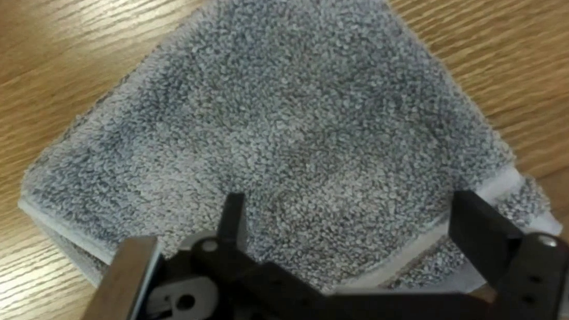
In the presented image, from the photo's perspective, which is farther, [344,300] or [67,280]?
[67,280]

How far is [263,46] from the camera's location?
5.91 inches

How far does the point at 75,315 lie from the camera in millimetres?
215

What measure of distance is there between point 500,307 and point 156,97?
0.449ft

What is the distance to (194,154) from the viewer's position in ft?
0.548

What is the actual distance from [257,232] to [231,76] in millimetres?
72

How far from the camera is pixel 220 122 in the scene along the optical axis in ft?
0.529

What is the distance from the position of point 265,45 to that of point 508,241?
111 millimetres

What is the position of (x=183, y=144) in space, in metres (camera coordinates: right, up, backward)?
(-0.044, 0.007, -0.166)

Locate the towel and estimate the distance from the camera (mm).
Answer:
(286,106), 159 mm

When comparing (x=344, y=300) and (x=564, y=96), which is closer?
(x=344, y=300)

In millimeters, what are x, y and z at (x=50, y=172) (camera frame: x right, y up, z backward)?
(-97, -5, -158)

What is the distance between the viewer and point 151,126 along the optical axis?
163 millimetres

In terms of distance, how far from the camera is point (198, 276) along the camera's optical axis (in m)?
0.110

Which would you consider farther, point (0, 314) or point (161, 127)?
point (0, 314)

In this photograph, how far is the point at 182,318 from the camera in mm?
115

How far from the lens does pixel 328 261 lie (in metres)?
0.177

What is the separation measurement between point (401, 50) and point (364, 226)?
3.01 inches
